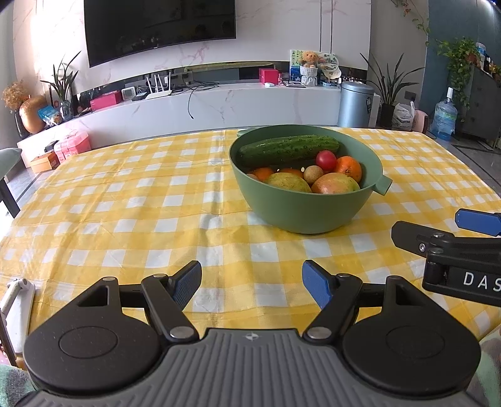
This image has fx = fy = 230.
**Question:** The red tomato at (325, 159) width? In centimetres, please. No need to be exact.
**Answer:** 3 centimetres

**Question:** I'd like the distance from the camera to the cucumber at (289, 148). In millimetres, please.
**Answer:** 307 millimetres

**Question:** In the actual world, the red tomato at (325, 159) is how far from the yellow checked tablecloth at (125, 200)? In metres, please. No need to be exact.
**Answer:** 0.32 metres

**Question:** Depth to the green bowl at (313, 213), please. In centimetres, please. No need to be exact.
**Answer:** 23 centimetres

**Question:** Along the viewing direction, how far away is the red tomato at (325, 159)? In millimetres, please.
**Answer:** 303 millimetres

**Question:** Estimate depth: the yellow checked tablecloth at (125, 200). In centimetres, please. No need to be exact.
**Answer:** 35 centimetres

